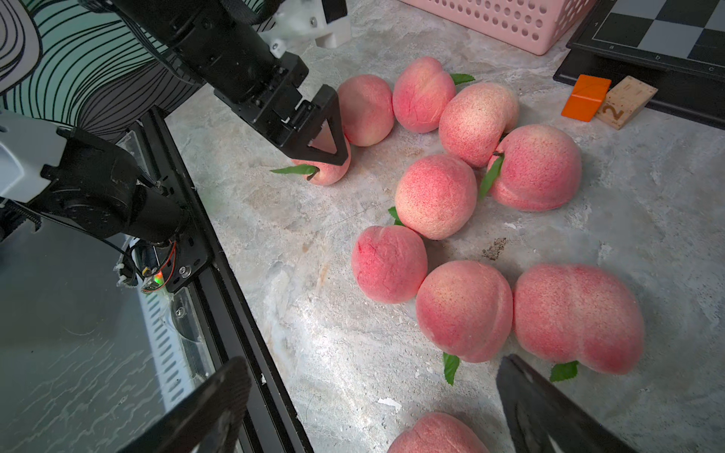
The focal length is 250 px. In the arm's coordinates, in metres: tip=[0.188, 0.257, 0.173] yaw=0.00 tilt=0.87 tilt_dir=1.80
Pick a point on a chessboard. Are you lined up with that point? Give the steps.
Chessboard: at (655, 33)
Spot straight below the gripper: (414, 347)
Gap right in the image ≈ 0.259 m
Gap up in the image ≈ 0.277 m
Image right, in the arm's axes = (cos(yaw), sin(yaw)) = (cos(0.00), sin(0.00)) = (1.000, 0.000)
Image up, in the arm's axes = (-sin(yaw), cos(yaw)) = (0.000, 1.000)
Move = gap right · image right + gap up · image up = 0.259 · (1.000, 0.000) + 0.277 · (0.000, 1.000) = (0.259, 0.277) m
Goal = tip + move = (0.188, 0.257) + (0.259, 0.277) = (0.447, 0.534) m
Length of the move = √(0.259² + 0.277²) = 0.379 m
Lined up (within 0.02 m)? 0.379 ≥ 0.02, so no
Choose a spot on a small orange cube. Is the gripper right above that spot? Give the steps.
Small orange cube: at (587, 96)
Spot straight below the gripper: (414, 347)
Gap right in the image ≈ 0.191 m
Gap up in the image ≈ 0.227 m
Image right, in the arm's axes = (cos(yaw), sin(yaw)) = (cos(0.00), sin(0.00)) = (1.000, 0.000)
Image up, in the arm's axes = (-sin(yaw), cos(yaw)) = (0.000, 1.000)
Move = gap right · image right + gap up · image up = 0.191 · (1.000, 0.000) + 0.227 · (0.000, 1.000) = (0.191, 0.227) m
Goal = tip + move = (0.188, 0.257) + (0.191, 0.227) = (0.379, 0.484) m
Length of the move = √(0.191² + 0.227²) = 0.297 m
Lined up (within 0.02 m)? 0.297 ≥ 0.02, so no
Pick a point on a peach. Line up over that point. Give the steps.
Peach: at (577, 316)
Spot straight below the gripper: (414, 347)
Gap right in the image ≈ 0.114 m
Gap up in the image ≈ 0.023 m
Image right, in the arm's axes = (cos(yaw), sin(yaw)) = (cos(0.00), sin(0.00)) = (1.000, 0.000)
Image up, in the arm's axes = (-sin(yaw), cos(yaw)) = (0.000, 1.000)
Move = gap right · image right + gap up · image up = 0.114 · (1.000, 0.000) + 0.023 · (0.000, 1.000) = (0.114, 0.023) m
Goal = tip + move = (0.188, 0.257) + (0.114, 0.023) = (0.302, 0.280) m
Length of the move = √(0.114² + 0.023²) = 0.116 m
Lined up before the move (within 0.02 m)? 0.116 ≥ 0.02, so no
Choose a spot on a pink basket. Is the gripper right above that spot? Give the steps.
Pink basket: at (527, 24)
Spot straight below the gripper: (414, 347)
Gap right in the image ≈ 0.156 m
Gap up in the image ≈ 0.340 m
Image right, in the arm's axes = (cos(yaw), sin(yaw)) = (cos(0.00), sin(0.00)) = (1.000, 0.000)
Image up, in the arm's axes = (-sin(yaw), cos(yaw)) = (0.000, 1.000)
Move = gap right · image right + gap up · image up = 0.156 · (1.000, 0.000) + 0.340 · (0.000, 1.000) = (0.156, 0.340) m
Goal = tip + move = (0.188, 0.257) + (0.156, 0.340) = (0.344, 0.597) m
Length of the move = √(0.156² + 0.340²) = 0.374 m
Lined up (within 0.02 m)? 0.374 ≥ 0.02, so no
